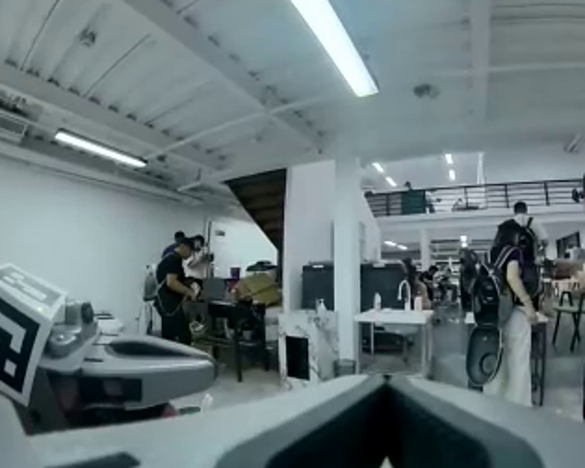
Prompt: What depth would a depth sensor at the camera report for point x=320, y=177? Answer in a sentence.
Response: Its depth is about 4.06 m.

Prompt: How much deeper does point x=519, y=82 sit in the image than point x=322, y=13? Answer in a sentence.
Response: Point x=519, y=82 sits 0.41 m further back.

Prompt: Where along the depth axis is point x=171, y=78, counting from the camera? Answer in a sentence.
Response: It's about 2.43 m away.

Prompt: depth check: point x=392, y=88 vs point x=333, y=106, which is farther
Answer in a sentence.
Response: Point x=333, y=106 is farther.

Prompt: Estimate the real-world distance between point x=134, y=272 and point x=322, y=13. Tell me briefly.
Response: approx 4.53 m

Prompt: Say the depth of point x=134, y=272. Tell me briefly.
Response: Looks like 4.56 m.

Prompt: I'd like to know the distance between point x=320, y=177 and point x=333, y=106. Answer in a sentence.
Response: That's roughly 1.44 m.

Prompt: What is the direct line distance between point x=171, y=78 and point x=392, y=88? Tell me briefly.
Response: Approximately 1.97 m.

